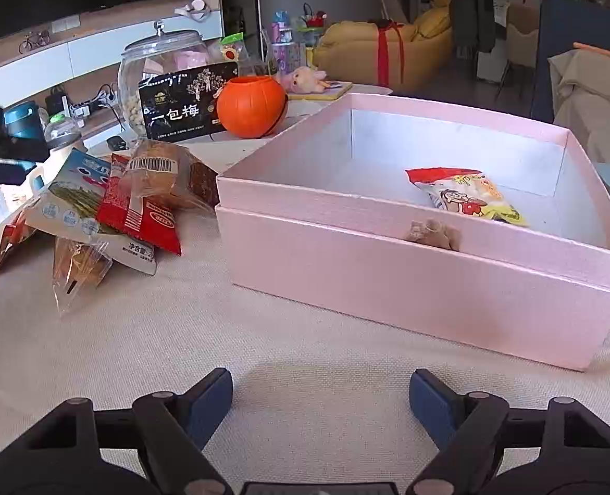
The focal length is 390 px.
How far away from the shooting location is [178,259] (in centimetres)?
25.0

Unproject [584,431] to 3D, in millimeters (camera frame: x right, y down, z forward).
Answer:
(64, 41, 65)

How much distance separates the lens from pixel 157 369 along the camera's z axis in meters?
0.173

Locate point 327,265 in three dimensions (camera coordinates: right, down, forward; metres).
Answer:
(0.011, 0.008, 0.182)

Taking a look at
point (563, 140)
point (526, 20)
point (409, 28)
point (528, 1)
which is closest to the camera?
point (563, 140)

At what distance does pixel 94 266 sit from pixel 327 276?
0.154 metres

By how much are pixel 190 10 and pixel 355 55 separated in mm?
1170

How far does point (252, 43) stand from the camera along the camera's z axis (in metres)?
2.735

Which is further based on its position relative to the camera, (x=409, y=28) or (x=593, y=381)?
(x=409, y=28)

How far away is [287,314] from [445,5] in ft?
6.852

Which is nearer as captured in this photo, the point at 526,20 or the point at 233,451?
the point at 233,451

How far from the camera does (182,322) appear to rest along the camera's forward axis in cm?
20.0

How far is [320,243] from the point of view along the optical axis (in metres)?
0.178

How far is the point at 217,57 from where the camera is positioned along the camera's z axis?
2.777 ft

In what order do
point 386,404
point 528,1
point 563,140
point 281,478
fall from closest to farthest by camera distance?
1. point 281,478
2. point 386,404
3. point 563,140
4. point 528,1

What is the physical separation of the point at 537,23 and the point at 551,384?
3.073 metres

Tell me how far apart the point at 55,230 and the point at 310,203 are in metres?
0.168

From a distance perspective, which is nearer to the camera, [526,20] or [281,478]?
[281,478]

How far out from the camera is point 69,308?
0.216m

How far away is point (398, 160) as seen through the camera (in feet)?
1.113

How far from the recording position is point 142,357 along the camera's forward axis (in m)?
0.180

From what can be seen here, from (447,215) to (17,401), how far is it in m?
0.232

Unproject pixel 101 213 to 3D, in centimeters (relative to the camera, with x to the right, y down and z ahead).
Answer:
(-13.9, -2.6, 24.0)
